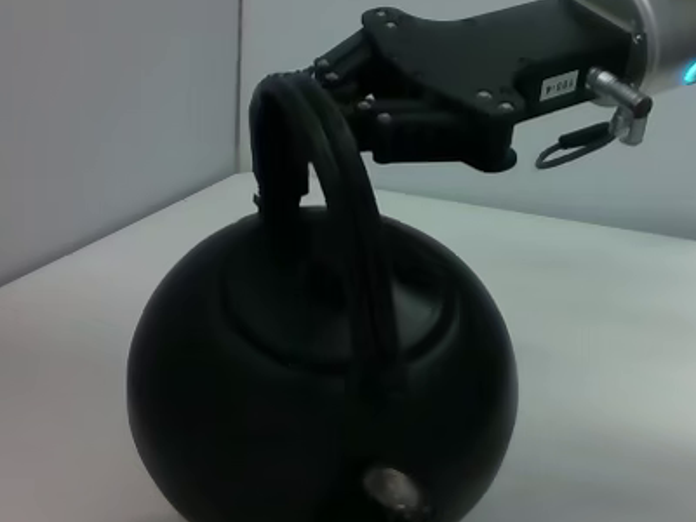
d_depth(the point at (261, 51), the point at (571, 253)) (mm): 123
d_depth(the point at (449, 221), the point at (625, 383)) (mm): 253
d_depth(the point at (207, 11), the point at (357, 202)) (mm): 524
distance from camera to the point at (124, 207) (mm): 754
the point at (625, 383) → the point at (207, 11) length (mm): 444
